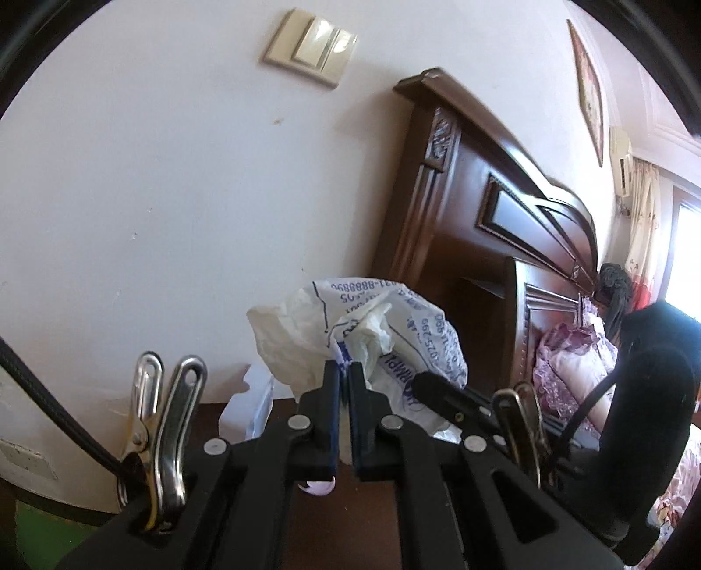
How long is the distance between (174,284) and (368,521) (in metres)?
0.306

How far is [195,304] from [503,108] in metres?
0.616

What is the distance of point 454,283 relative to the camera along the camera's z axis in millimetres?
406

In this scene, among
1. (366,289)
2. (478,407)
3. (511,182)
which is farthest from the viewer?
(511,182)

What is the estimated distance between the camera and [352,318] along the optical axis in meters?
0.138

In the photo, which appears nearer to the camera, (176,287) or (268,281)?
(176,287)

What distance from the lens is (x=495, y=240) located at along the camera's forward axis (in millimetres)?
412

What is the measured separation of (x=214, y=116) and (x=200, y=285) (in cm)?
17.5

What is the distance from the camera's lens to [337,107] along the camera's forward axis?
24.5 centimetres

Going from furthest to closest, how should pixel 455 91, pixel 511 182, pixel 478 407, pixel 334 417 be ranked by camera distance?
pixel 511 182 → pixel 455 91 → pixel 478 407 → pixel 334 417

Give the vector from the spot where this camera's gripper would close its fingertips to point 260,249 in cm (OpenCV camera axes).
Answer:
(-8.5, -8.6, 14.5)

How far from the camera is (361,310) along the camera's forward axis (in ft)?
0.451

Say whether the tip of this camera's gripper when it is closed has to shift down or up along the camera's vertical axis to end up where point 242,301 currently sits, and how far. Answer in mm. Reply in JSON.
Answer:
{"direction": "up", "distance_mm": 31}

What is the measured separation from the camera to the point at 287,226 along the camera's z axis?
28.0cm

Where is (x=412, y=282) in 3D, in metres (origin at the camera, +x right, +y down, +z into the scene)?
(0.093, -0.020, 0.342)

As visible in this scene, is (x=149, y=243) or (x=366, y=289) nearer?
(x=366, y=289)

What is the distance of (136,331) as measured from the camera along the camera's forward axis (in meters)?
0.235

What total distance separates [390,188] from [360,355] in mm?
255

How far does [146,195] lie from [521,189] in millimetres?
577

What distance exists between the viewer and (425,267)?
1.158 ft

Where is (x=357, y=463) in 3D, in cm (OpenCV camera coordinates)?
(0.5, 4.6, 6.5)

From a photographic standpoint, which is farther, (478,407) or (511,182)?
(511,182)

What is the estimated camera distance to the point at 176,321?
25.8 cm

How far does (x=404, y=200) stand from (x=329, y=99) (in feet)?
0.501

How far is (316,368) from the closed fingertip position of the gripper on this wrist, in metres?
0.012

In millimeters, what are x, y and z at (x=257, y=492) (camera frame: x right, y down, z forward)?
(-19, 44, 48)

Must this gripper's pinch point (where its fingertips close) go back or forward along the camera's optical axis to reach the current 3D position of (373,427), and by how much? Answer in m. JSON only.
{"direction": "back", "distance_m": 0.055}
